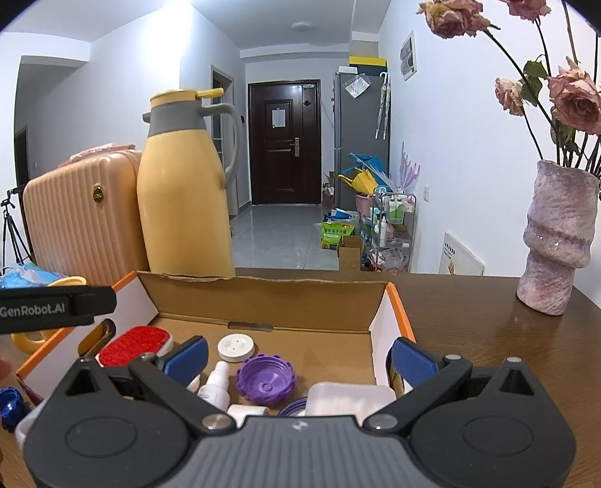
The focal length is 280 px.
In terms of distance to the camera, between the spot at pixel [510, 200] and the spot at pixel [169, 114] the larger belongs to the spot at pixel [510, 200].
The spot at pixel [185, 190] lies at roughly 35.5 centimetres from the camera.
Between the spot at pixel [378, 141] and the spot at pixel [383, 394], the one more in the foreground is the spot at pixel [383, 394].
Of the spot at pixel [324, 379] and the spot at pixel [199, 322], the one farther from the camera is the spot at pixel [199, 322].
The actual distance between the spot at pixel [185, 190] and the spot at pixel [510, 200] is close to 93.8 centimetres.
